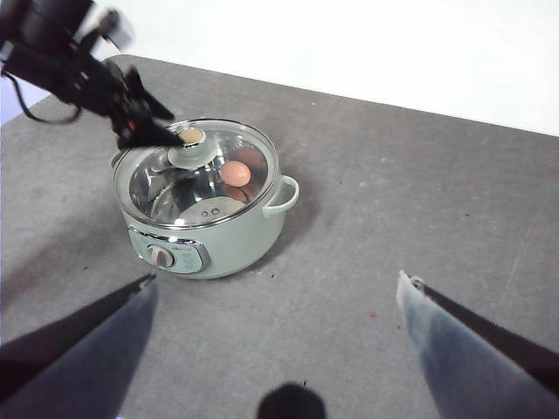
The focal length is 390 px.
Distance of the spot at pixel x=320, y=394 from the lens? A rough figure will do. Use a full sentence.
The spot at pixel x=320, y=394 lies at roughly 0.48 m from the camera.
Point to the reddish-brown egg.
x=234, y=173
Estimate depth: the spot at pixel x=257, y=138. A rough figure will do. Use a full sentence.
In camera coordinates, the spot at pixel x=257, y=138 has a depth of 0.62 m.
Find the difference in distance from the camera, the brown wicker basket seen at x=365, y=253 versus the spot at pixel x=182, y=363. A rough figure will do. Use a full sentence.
I can't spot any brown wicker basket.
